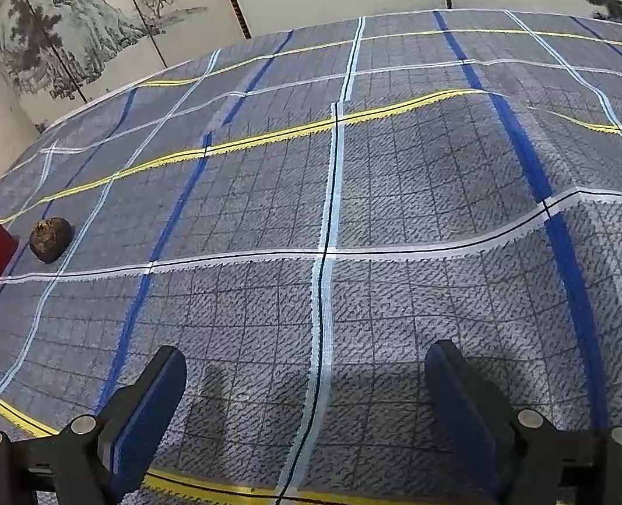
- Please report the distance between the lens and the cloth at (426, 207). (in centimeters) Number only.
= 16.6
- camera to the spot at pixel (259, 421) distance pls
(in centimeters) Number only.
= 12.0
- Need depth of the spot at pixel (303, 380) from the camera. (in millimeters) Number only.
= 127
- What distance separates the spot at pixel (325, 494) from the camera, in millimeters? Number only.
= 97
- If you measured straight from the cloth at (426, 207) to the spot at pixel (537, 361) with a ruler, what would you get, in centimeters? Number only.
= 9.0
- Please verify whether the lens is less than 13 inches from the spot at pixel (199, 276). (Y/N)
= Y
